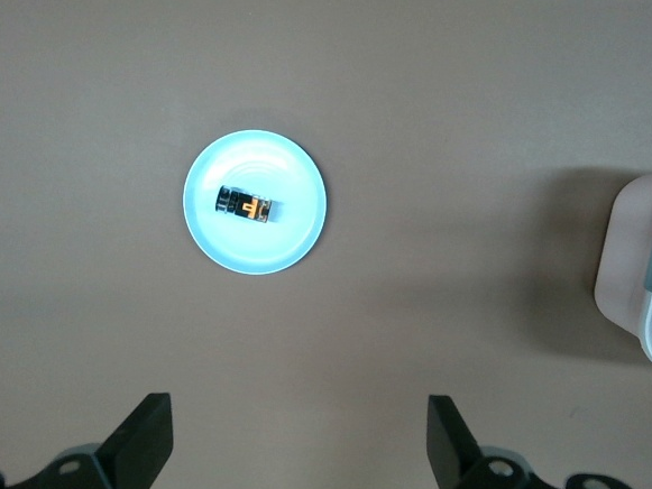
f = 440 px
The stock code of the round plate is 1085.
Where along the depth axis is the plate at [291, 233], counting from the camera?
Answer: The plate at [291, 233] sits 578 mm from the camera.
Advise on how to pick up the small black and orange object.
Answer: Close the fingers gently across its narrow sides and lift it straight up so it doesn't roll.
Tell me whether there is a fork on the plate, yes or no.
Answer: No, there is no fork on the plate.
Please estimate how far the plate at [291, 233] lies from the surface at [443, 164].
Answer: Going straight from the plate at [291, 233] to the surface at [443, 164] covers 218 mm.
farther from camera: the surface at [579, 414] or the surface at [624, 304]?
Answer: Between the surface at [579, 414] and the surface at [624, 304], the one lying at greater depth is the surface at [579, 414].
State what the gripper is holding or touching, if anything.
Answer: Nothing
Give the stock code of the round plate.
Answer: 1085
